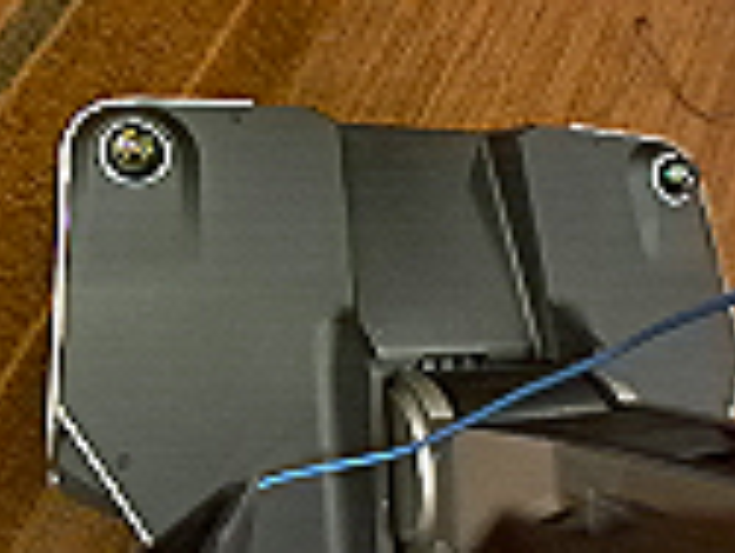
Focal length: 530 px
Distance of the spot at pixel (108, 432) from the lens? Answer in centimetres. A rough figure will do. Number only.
37
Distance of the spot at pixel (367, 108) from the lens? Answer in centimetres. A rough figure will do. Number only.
80
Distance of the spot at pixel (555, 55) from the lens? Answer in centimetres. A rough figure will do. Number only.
93
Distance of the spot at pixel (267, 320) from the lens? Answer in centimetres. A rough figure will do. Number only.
41
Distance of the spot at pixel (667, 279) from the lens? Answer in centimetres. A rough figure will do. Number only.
56
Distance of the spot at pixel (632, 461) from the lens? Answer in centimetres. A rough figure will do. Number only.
22
